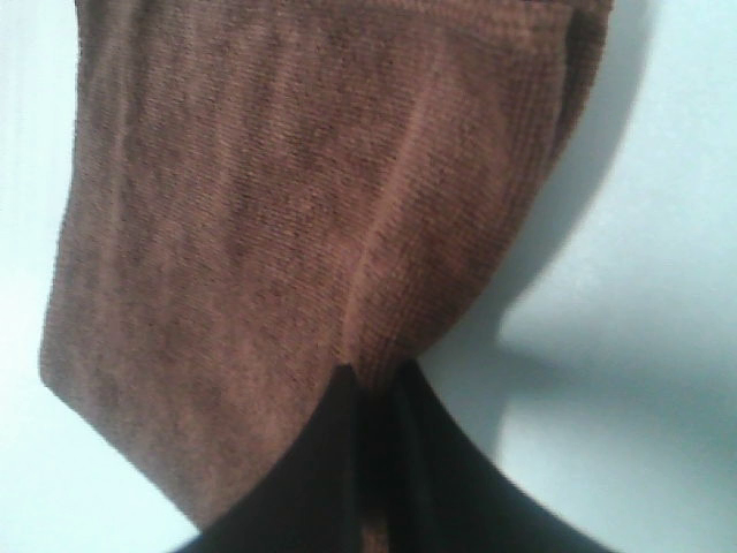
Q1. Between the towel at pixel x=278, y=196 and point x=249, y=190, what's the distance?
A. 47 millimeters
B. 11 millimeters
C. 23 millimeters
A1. B. 11 millimeters

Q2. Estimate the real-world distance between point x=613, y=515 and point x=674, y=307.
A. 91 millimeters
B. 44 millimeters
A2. B. 44 millimeters

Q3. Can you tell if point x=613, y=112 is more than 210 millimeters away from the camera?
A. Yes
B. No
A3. B. No

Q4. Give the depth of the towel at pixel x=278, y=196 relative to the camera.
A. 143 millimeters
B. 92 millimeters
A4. A. 143 millimeters

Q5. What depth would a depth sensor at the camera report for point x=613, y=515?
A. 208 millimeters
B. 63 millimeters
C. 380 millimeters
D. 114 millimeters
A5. D. 114 millimeters

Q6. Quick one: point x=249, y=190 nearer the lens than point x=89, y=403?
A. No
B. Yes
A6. B. Yes

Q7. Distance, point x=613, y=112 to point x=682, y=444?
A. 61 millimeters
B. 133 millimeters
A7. A. 61 millimeters

